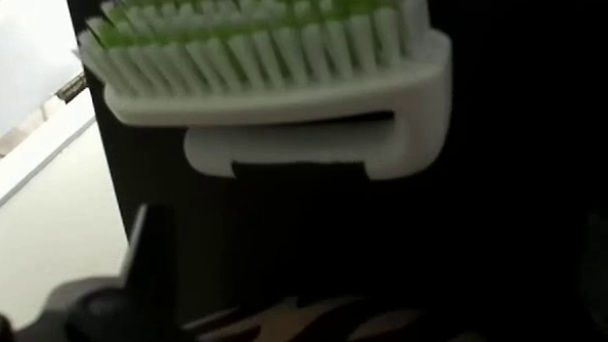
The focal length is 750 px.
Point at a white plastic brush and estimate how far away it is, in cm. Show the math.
Location: (277, 75)
Opposite edges: (87, 69), (451, 79)
Size in the image = √((451 - 87)² + (79 - 69)²) = 364 px
Physical size ≈ 10.3 cm
Distance = focal length × physical size / size in the image = 750 × 10.3 / 364 = 21.2 cm
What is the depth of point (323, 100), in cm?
19.5
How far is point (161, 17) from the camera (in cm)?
21.3
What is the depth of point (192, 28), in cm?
20.3
